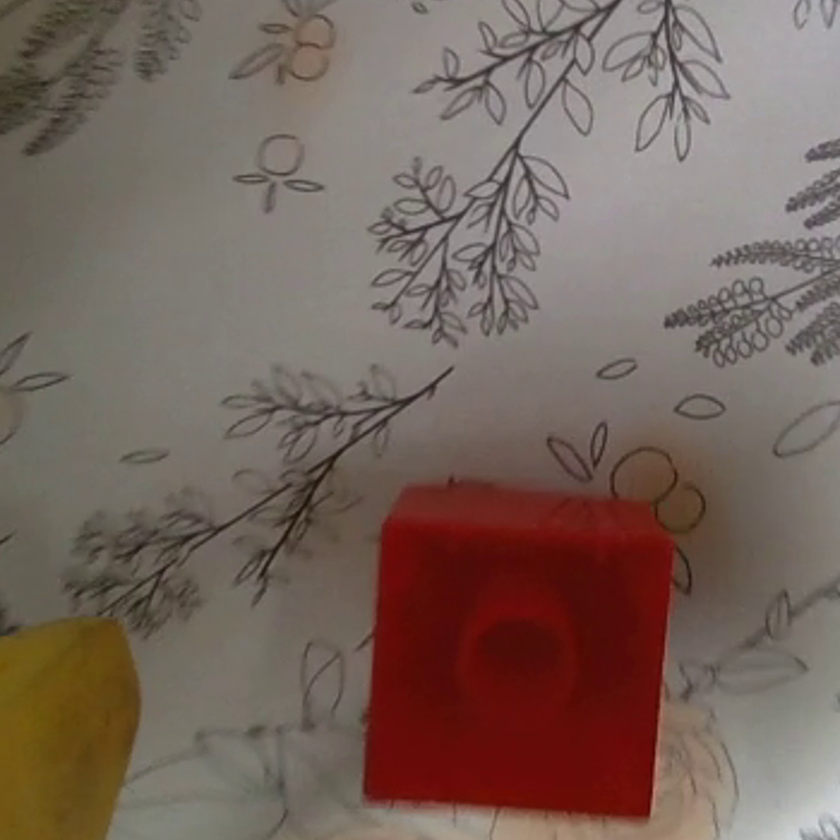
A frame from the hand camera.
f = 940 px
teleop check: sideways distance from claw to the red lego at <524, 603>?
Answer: Left by 2 mm.
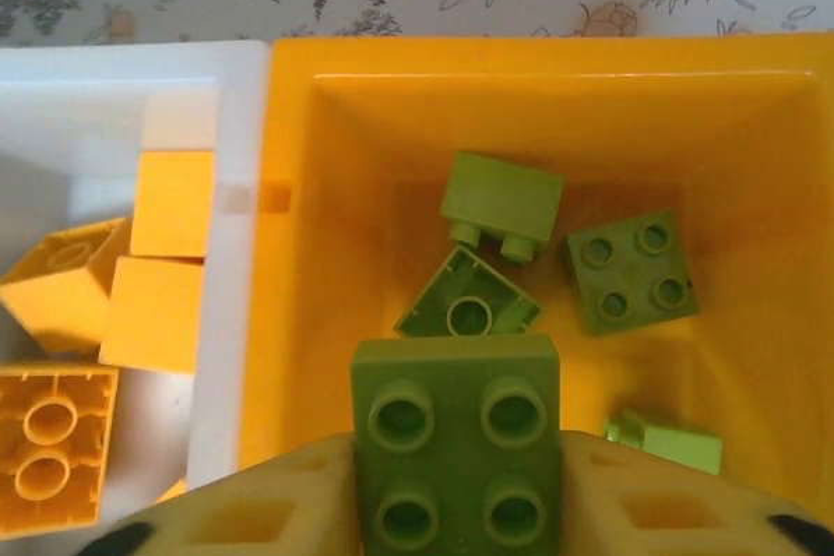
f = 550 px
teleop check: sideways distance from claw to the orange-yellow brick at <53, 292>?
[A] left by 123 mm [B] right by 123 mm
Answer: A
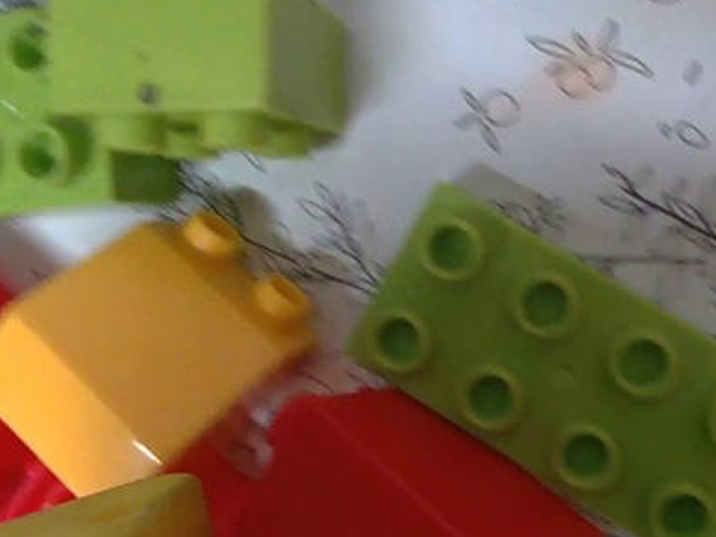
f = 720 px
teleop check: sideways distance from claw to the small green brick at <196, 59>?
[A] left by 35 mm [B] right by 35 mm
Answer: A
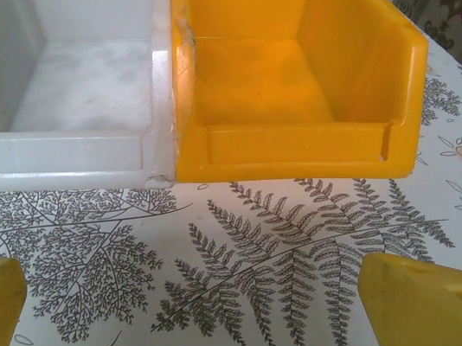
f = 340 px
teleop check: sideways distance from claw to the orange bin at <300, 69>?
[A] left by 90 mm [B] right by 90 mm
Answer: B
